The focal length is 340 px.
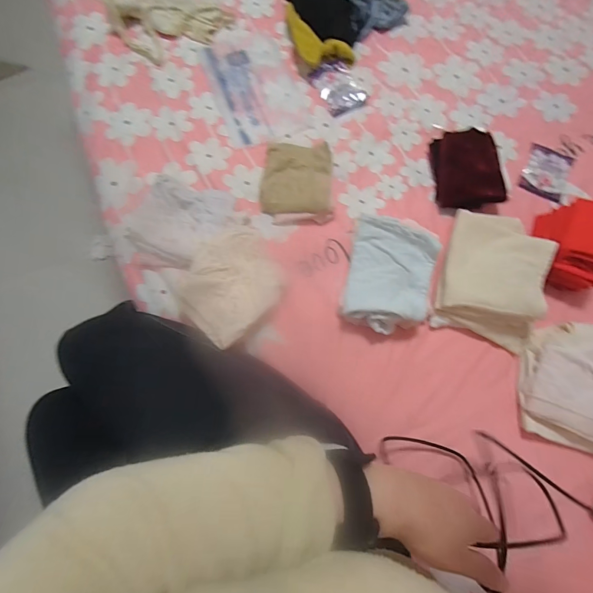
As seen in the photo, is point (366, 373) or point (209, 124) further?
point (209, 124)

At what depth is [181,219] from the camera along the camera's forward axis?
531mm

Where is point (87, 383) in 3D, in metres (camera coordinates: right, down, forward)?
(-0.298, 0.124, 0.482)

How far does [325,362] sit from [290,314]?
0.301 ft

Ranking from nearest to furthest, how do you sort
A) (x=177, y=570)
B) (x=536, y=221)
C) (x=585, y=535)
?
(x=177, y=570) < (x=585, y=535) < (x=536, y=221)

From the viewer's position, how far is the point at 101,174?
1.966 ft

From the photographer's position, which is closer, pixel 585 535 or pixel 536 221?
pixel 585 535

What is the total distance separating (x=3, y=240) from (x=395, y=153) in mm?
1367

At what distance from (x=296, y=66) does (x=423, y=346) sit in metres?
0.58

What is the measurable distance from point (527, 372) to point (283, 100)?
620 mm

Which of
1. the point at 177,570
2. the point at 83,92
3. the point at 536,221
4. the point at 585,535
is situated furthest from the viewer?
the point at 83,92

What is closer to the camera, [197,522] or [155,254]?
[197,522]

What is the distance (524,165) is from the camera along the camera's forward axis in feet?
2.03

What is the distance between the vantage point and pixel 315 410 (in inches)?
18.01

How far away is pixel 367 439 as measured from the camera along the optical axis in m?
0.51

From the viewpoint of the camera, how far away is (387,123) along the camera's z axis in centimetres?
63.7

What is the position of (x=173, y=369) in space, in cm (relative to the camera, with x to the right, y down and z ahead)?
(-19.4, 11.5, 53.3)

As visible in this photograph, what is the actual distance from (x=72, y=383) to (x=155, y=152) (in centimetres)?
40.2

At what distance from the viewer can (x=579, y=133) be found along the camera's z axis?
0.63m

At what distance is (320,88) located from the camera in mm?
646

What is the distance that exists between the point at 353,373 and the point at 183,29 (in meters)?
0.74

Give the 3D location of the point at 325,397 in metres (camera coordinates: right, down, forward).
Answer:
(0.045, 0.156, 0.519)

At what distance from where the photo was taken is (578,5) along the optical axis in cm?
71.5
